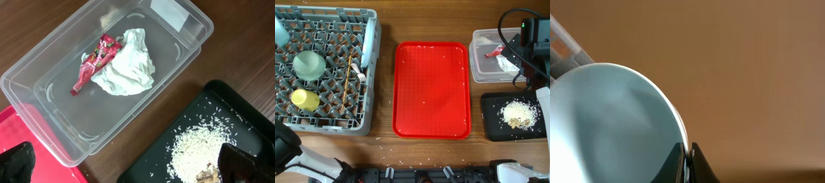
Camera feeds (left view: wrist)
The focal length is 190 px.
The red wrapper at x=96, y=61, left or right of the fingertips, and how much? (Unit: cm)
left by 6.1 centimetres
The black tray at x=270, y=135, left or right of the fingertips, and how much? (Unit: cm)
right by 26.6 centimetres
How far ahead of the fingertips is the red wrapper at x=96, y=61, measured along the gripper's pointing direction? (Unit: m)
0.290 metres
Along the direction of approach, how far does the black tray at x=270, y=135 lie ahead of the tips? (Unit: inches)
8.3 inches
